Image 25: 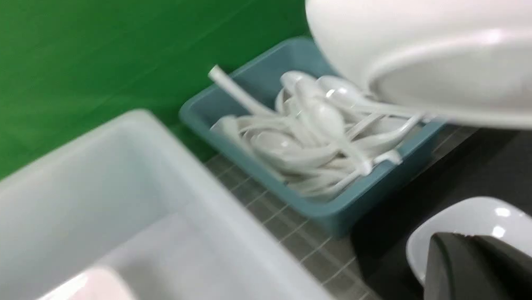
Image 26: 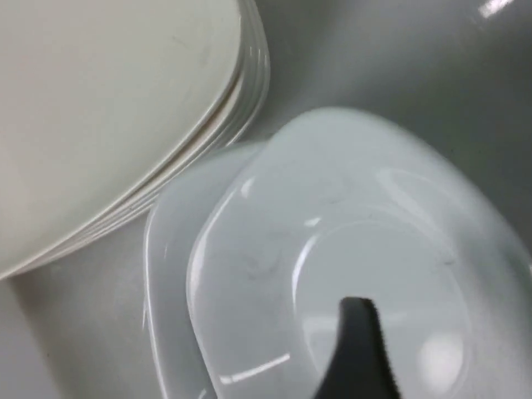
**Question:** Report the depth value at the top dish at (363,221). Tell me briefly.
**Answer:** It's about 6.6 in away.

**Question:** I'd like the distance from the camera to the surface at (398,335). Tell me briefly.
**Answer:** I'd estimate 6.5 in.

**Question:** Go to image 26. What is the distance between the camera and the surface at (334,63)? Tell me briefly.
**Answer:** Roughly 9.0 in.

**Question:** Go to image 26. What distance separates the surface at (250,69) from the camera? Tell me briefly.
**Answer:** Roughly 7.7 in from the viewpoint.

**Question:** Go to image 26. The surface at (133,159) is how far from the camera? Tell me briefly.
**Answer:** About 9.0 in.

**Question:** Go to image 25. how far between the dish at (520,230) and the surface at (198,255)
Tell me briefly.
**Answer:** Around 13.5 in.

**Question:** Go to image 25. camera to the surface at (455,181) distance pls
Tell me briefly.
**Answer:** Estimated at 21.2 in.

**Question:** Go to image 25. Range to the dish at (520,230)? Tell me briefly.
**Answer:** Approximately 17.6 in.

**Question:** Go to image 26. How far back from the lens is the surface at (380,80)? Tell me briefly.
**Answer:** The surface at (380,80) sits about 8.7 in away.

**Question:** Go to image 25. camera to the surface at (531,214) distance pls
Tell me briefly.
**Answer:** The depth is 18.9 in.

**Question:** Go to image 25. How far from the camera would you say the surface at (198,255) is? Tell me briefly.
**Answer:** That's 22.1 in.

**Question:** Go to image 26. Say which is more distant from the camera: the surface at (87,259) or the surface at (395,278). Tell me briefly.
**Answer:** The surface at (87,259) sits farther back.

